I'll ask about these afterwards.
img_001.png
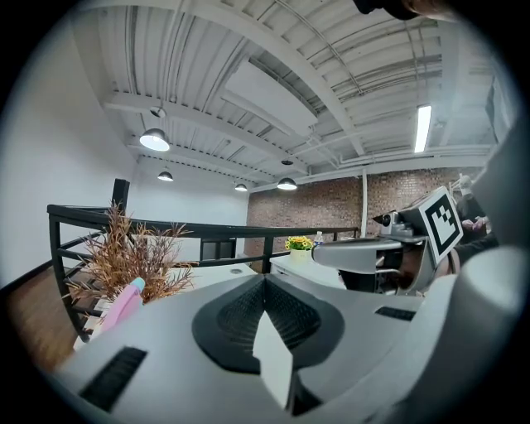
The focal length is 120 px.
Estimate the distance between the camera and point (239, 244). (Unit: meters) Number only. 5.70
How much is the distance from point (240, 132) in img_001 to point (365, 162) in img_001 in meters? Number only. 3.10
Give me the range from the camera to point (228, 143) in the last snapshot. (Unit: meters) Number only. 3.09
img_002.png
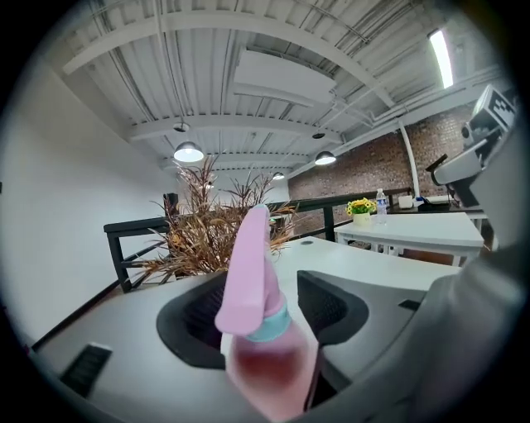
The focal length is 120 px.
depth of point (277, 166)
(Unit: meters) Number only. 4.87
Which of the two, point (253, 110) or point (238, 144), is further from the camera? point (238, 144)
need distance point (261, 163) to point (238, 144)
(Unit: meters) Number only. 1.32
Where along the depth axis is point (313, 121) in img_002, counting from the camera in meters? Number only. 2.71
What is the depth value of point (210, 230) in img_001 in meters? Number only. 0.75
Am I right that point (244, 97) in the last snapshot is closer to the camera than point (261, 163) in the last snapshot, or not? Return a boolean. True
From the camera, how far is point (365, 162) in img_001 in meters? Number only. 2.55
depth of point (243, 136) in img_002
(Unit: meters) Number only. 3.08
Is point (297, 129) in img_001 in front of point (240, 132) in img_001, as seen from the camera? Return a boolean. True
